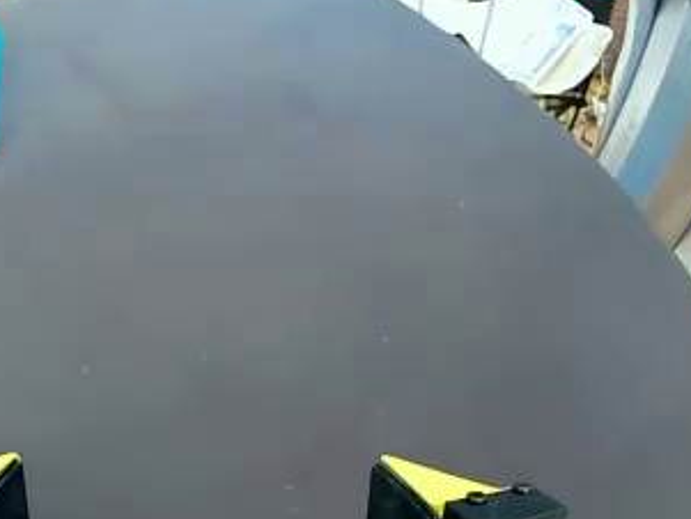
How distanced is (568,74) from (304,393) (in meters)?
1.425

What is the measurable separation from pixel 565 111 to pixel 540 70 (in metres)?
0.150

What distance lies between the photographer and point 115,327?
318 mm

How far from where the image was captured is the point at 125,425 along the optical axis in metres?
0.275

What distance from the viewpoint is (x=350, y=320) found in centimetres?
35.0

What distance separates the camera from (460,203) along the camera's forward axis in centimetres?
44.3

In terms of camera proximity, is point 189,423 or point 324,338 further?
point 324,338

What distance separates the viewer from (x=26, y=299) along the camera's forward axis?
319mm

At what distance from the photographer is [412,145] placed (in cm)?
48.6

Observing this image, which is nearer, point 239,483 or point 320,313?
point 239,483

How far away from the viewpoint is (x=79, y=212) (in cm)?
38.0

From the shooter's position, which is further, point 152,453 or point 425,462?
point 425,462

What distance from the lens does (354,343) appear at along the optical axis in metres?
0.340

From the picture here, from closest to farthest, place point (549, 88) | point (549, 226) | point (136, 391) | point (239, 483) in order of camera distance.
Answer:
point (239, 483) < point (136, 391) < point (549, 226) < point (549, 88)

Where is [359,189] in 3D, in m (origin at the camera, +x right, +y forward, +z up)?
(0.014, 0.436, 0.062)

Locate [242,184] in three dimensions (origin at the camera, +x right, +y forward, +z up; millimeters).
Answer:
(-90, 421, 67)

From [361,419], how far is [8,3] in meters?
0.999

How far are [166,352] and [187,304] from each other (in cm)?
4.2

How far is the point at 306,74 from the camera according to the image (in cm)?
54.9

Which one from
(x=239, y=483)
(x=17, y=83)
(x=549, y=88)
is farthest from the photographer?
(x=549, y=88)

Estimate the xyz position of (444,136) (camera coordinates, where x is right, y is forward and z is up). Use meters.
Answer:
(0.110, 0.503, 0.128)

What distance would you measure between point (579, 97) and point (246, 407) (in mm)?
1450

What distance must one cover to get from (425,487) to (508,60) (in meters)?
1.645
